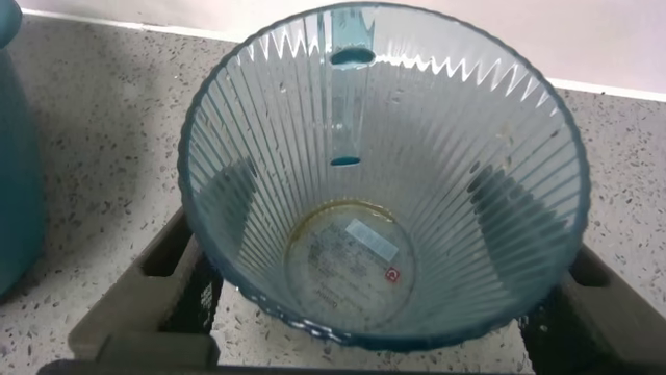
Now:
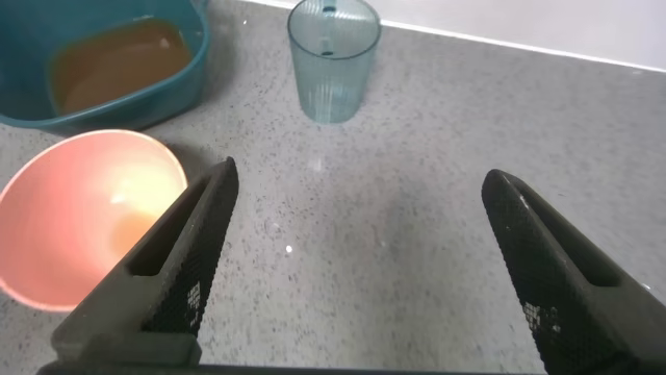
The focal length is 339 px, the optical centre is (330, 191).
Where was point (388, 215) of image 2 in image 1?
out of view
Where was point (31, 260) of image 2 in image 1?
out of view
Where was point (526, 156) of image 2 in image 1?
out of view
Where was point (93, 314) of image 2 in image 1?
on the gripper
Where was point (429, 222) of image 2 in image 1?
out of view
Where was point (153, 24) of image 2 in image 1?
out of view
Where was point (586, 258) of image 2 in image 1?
on the gripper
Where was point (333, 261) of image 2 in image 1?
out of view
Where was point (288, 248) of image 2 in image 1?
out of view
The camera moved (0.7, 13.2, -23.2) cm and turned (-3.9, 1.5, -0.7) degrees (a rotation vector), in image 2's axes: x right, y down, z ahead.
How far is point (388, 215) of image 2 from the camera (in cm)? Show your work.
In image 1: out of view, so can't triangulate
Estimated depth ~ 34.6 cm
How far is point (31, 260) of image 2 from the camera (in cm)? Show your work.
In image 1: out of view, so can't triangulate
Estimated depth ~ 26.5 cm
